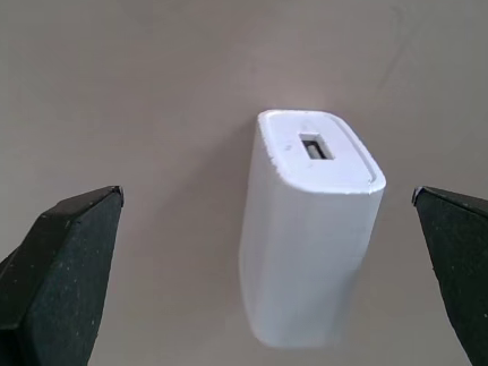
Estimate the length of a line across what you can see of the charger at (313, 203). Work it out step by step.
Real span ≈ 6.0 cm
Edges: (294, 347), (326, 113)
Apparent span = √((326 − 294)² + (347 − 113)²) = 236 px
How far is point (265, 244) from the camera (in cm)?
10.2
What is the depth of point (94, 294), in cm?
8.4
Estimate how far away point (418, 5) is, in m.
0.113
